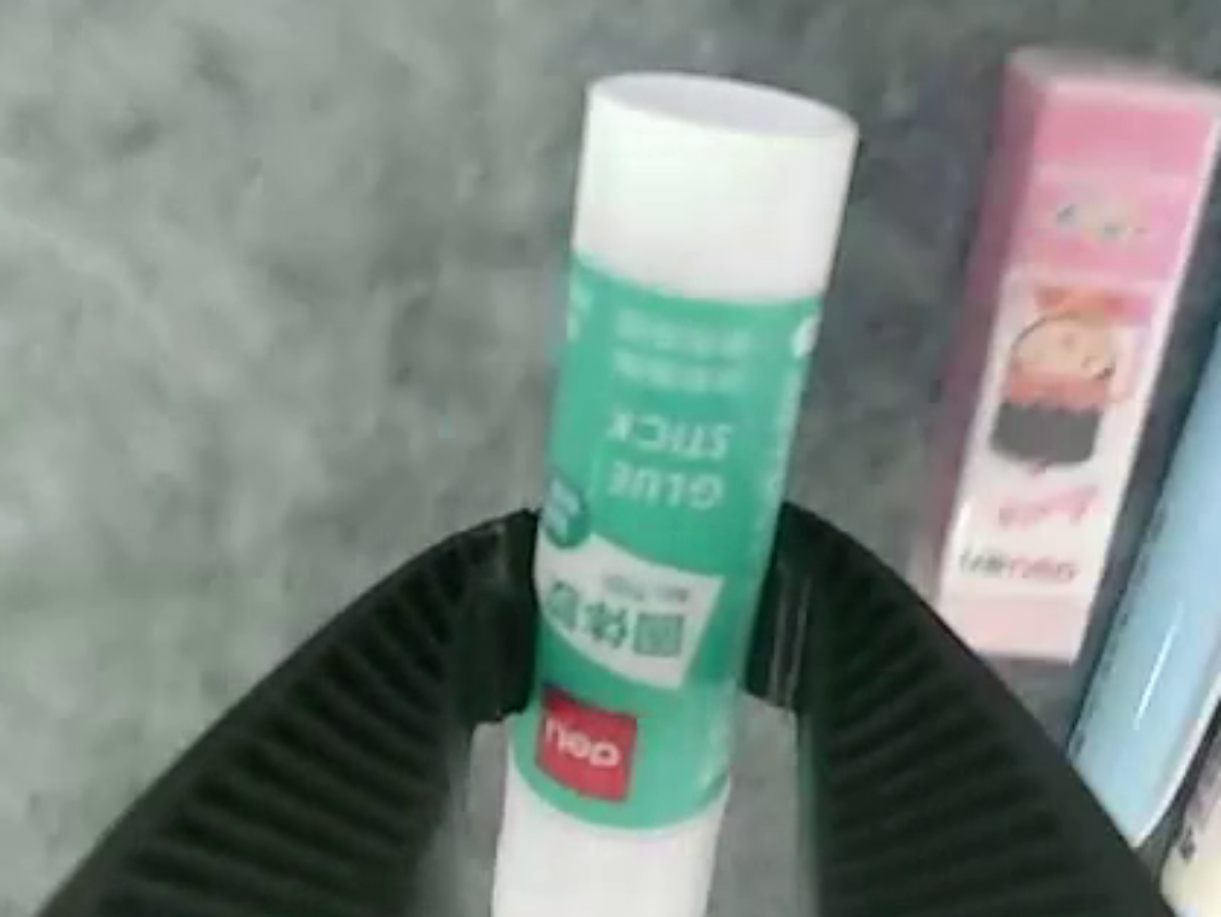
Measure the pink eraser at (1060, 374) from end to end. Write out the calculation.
Physical size ≈ 6.0 cm
Endpoints: (1004, 655), (1122, 65)
Size in pixels = √((1122 - 1004)² + (655 - 65)²) = 602 px
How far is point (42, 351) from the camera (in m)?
0.145
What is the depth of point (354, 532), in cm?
15.2
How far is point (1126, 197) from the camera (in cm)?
11.6
